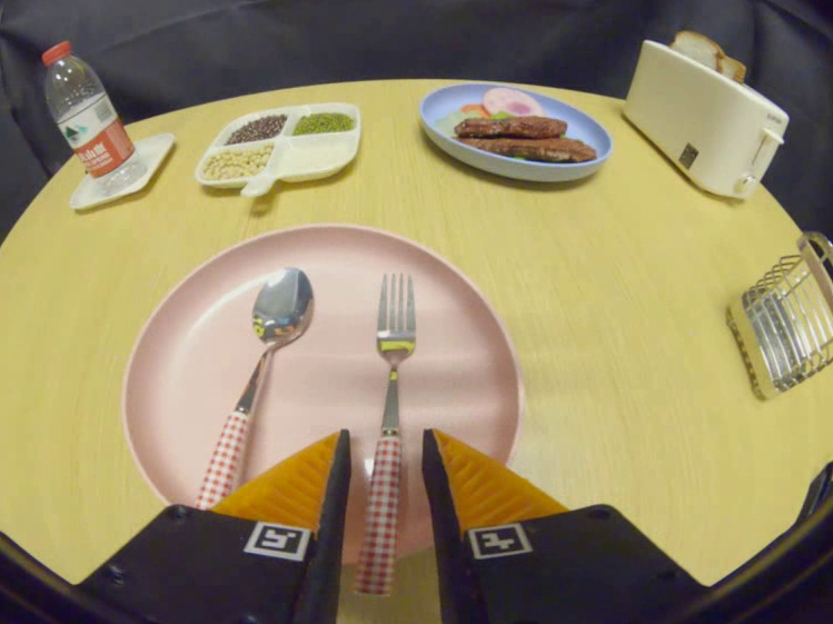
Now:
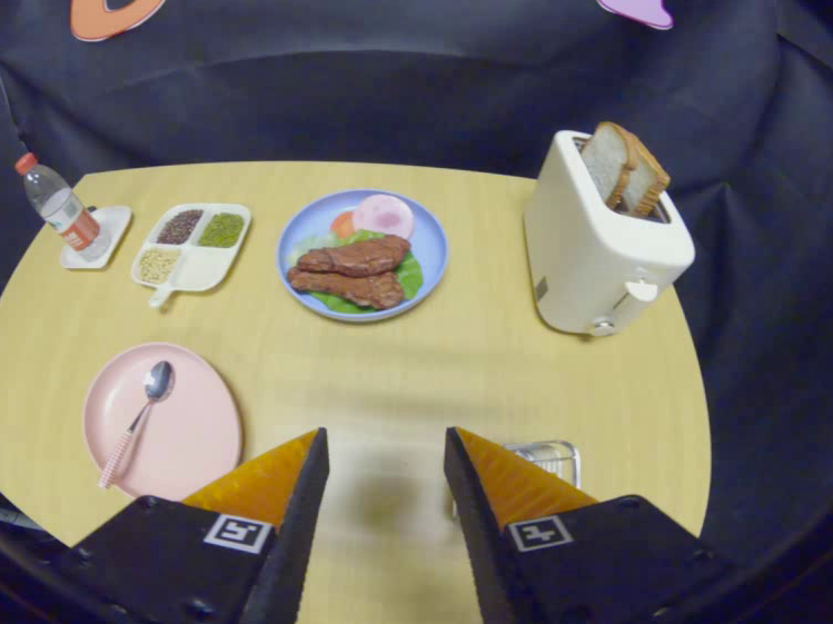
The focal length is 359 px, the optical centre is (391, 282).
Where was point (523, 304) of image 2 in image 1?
[672, 175]
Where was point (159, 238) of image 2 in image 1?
[230, 142]
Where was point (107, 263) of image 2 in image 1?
[146, 185]
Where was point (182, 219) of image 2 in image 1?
[259, 124]
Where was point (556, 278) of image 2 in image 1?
[702, 141]
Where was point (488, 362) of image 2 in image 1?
[684, 219]
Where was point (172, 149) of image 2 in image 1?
[203, 97]
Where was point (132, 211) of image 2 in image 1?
[175, 139]
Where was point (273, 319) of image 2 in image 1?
[442, 195]
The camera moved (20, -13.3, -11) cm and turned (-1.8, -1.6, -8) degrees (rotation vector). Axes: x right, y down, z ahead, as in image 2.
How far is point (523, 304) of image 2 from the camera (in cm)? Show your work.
In image 1: (672, 175)
Lens distortion: too large to triangulate
Estimated depth ≈ 40.4 cm
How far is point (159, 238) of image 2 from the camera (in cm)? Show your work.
In image 1: (230, 142)
Lens distortion: too large to triangulate
Estimated depth ≈ 44.8 cm
